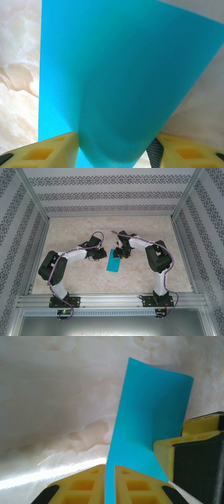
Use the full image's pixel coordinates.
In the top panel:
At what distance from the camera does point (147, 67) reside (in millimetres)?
67

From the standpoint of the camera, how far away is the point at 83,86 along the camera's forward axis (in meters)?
0.087

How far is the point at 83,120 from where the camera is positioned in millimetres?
96

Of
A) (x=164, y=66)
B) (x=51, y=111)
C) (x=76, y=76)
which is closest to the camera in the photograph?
(x=164, y=66)

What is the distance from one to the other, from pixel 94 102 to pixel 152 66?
0.134 feet

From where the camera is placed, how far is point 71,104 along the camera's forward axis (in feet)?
0.318

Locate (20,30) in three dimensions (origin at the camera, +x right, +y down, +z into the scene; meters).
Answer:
(-0.060, -0.035, 0.094)

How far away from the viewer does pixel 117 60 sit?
0.234ft

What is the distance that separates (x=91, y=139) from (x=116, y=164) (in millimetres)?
24

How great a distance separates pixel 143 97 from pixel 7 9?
0.100m

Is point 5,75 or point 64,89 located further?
point 5,75

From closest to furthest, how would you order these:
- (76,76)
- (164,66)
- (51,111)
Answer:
(164,66), (76,76), (51,111)

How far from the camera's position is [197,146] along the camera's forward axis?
6.8 cm

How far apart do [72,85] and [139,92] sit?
4.3 centimetres

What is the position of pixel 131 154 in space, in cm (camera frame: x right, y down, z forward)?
(1.2, 4.4, 8.9)

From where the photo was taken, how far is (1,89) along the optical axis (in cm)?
13.2

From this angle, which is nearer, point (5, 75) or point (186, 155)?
point (186, 155)

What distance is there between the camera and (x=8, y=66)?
0.114 metres

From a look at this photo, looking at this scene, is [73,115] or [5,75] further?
[5,75]

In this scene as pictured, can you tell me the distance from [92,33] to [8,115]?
136mm

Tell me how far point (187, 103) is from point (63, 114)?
3.24 inches

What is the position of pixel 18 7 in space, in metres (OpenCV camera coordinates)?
(-0.057, -0.047, 0.087)

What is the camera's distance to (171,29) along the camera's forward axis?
0.058 m
